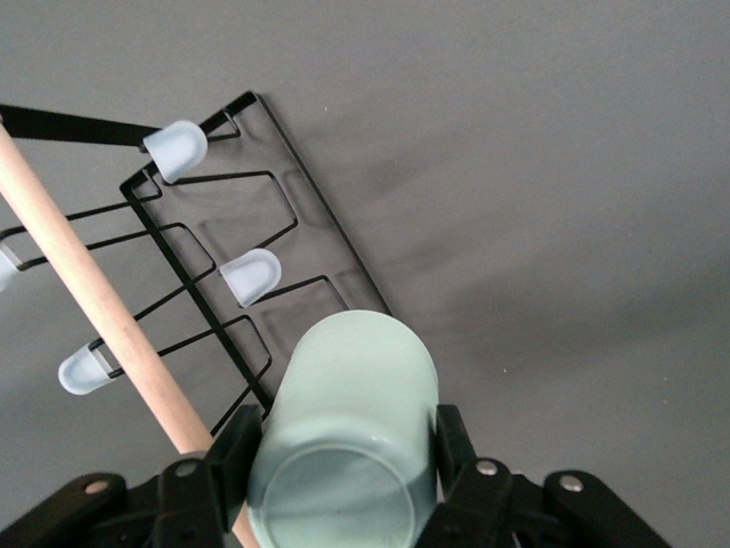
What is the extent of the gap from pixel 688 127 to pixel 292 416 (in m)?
0.333

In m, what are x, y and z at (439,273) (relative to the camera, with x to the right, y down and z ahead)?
(0.055, -0.002, 0.342)

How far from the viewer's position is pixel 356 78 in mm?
316

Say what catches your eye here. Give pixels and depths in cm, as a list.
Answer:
- cup (348, 411): 12.9 cm
- capped prong (249, 276): 19.2 cm

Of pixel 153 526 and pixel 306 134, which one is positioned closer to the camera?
pixel 153 526

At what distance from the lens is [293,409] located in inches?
5.38

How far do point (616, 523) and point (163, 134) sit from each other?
0.658 feet

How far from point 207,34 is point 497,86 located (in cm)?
21.3

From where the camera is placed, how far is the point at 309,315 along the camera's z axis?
14.02 inches

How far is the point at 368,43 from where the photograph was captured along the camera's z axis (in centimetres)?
31.1

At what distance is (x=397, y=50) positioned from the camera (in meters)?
0.310

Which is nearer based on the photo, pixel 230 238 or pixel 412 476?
pixel 412 476

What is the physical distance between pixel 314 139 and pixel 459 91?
0.110 meters

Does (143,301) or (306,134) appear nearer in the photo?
(306,134)

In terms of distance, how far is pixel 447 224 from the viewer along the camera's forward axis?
33.3 cm

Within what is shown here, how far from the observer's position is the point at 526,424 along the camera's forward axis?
362 millimetres

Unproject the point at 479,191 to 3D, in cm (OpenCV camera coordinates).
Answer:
(8.2, -6.2, 32.6)

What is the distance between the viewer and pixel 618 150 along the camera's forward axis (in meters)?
0.311
